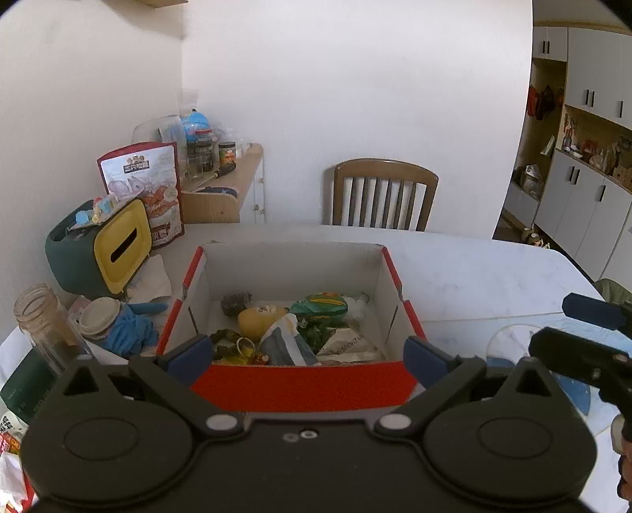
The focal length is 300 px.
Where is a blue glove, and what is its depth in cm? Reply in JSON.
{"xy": [132, 330], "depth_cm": 37.4}
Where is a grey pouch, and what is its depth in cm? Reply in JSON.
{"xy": [283, 345], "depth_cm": 35.2}
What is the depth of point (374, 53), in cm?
95.2
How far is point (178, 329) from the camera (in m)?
0.313
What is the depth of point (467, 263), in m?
0.611
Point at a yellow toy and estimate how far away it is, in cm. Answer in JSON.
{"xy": [259, 318], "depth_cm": 39.2}
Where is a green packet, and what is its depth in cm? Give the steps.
Location: (320, 304)
Edges: (291, 305), (348, 305)
Span in the image = 348 − 291 = 57 px
True span ≈ 8.1 cm
Distance from the camera = focal length × true span / span in the image = 300 × 8.1 / 57 = 42.6 cm
